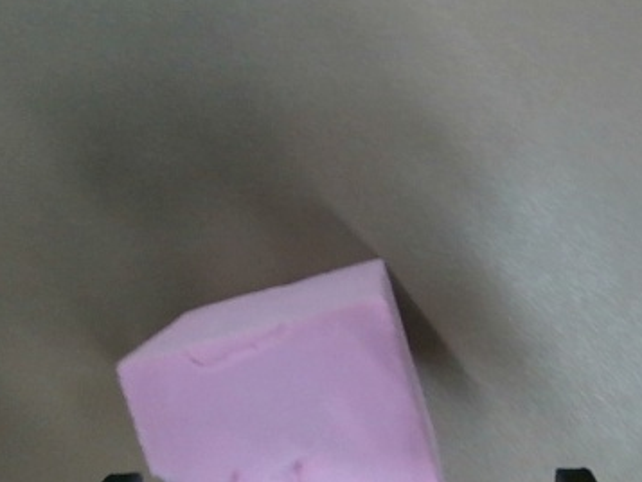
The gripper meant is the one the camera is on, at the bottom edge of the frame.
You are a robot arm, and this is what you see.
How far must I translate sideways so my jaws align with the pink cube @ (297, 448)? Round it.
Answer:
Left 1 centimetre.
If I'm looking through this camera, how far away is the pink cube @ (297, 448)? Round it.
Answer:
15 centimetres.
